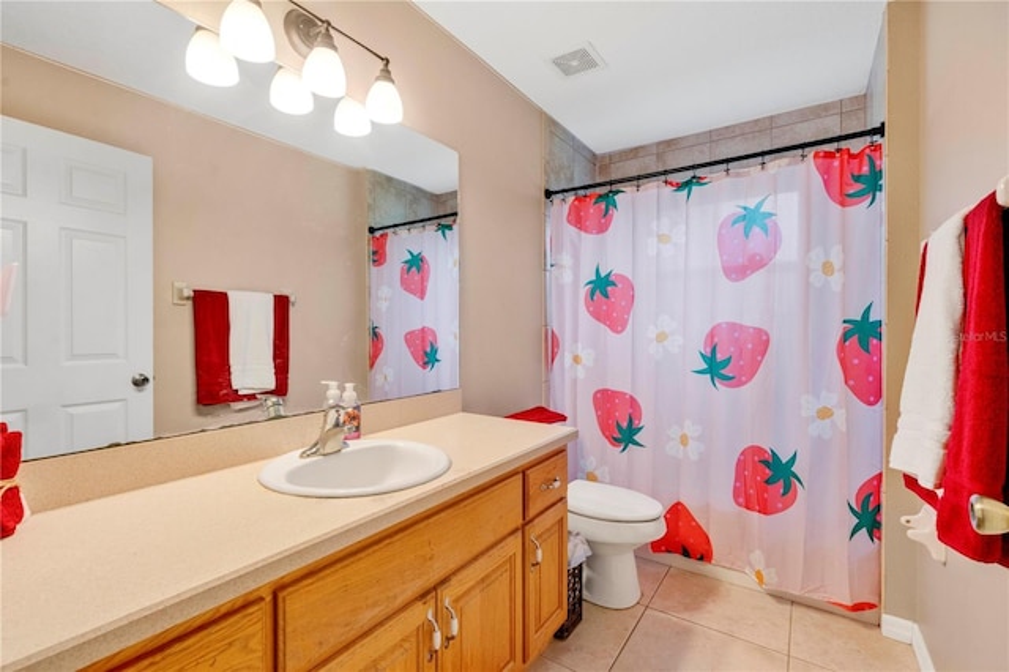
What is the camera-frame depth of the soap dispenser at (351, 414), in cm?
133.0
